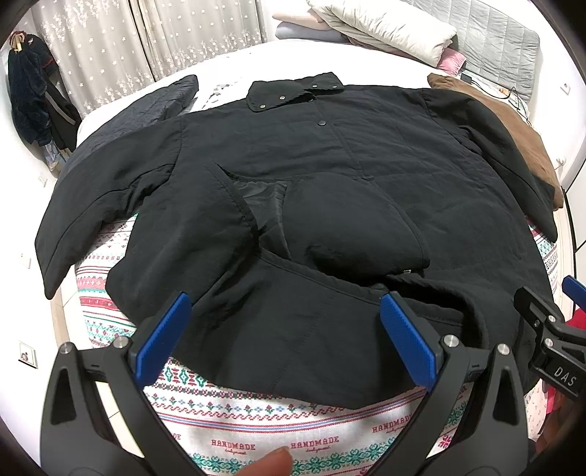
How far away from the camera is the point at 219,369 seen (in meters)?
0.141

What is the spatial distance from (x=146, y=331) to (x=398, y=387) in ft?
0.474

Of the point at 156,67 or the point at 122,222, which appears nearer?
the point at 122,222

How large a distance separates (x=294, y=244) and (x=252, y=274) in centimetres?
4.1

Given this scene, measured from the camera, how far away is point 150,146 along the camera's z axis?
310 millimetres

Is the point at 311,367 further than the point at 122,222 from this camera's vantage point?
No

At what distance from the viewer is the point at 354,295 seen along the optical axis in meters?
0.135

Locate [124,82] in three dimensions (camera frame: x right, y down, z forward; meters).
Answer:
(-1.342, -1.284, 1.153)

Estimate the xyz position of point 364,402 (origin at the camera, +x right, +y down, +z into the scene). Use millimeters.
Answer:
(50, 107, 111)

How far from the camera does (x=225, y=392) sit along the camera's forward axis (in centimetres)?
14.9

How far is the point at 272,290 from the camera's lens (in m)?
0.151

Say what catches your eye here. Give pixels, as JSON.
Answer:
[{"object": "patterned cover", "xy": [256, 424]}, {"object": "large black coat", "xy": [366, 157]}]

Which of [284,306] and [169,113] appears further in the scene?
[169,113]

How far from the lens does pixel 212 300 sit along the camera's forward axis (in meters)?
0.140

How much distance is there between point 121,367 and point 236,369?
102 millimetres

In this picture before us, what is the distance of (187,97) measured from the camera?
17.66 inches

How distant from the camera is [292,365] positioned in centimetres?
12.9
